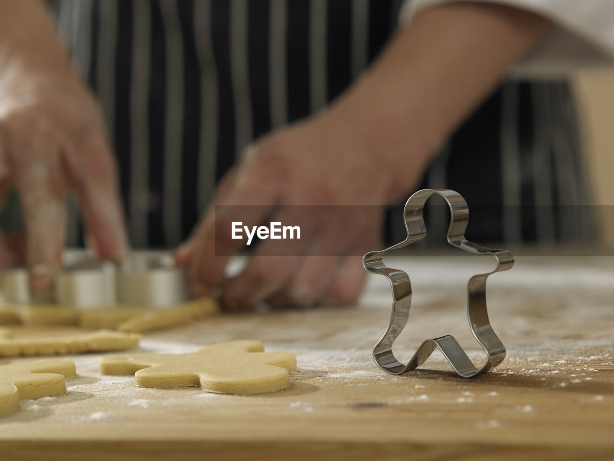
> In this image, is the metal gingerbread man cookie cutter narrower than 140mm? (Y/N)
Y.
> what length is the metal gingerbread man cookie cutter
83mm.
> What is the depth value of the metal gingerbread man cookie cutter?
408mm.
